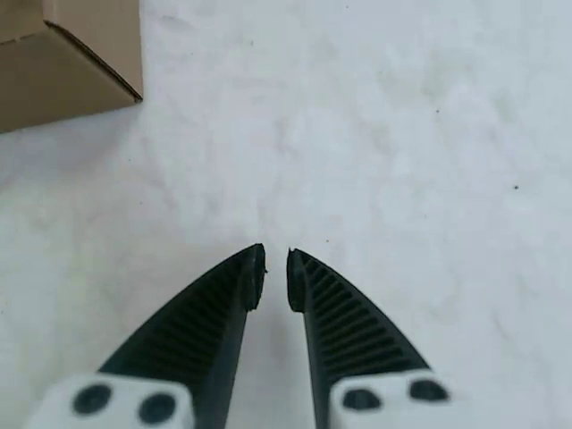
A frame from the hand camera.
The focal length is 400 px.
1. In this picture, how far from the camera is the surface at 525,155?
It's about 15.9 cm away.
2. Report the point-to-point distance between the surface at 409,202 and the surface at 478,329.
It's about 5.3 cm.
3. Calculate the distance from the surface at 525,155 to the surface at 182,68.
I'd say 15.3 cm.
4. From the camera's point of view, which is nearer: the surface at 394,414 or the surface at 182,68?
The surface at 394,414 is nearer.
